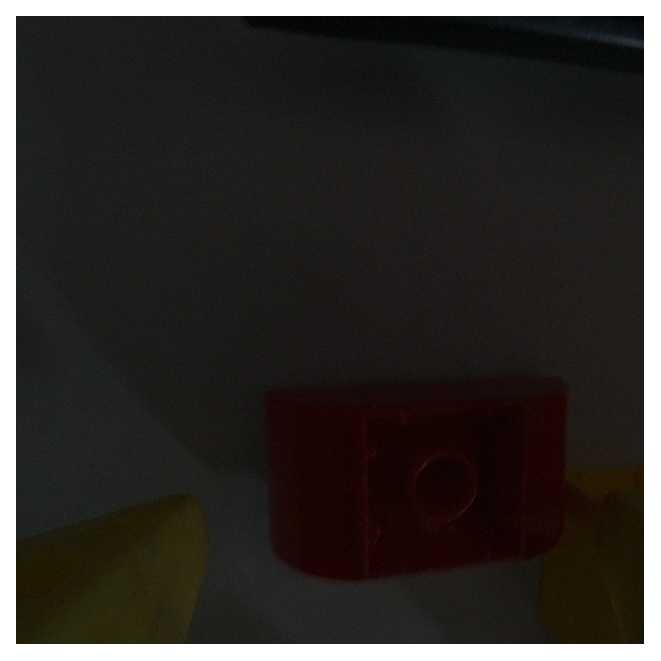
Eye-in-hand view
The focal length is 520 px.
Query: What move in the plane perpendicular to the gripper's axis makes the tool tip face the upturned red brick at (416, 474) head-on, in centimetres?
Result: right: 0.3 centimeters and up: 0.9 centimeters
